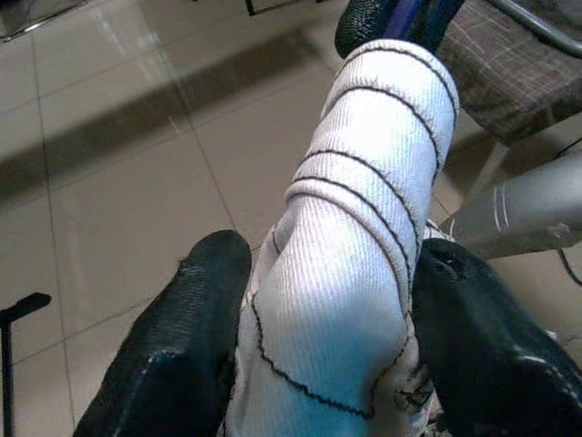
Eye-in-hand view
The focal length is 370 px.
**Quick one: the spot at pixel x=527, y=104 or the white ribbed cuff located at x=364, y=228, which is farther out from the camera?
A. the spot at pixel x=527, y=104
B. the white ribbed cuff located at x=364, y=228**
A

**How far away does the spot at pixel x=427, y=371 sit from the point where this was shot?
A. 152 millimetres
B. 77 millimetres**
B

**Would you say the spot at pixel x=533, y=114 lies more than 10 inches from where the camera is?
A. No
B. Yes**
B

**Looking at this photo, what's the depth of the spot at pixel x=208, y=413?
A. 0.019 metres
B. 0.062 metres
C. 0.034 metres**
B

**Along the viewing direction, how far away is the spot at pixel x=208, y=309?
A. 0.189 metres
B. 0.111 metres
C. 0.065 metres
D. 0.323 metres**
C

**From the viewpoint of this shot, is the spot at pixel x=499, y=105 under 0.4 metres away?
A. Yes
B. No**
B

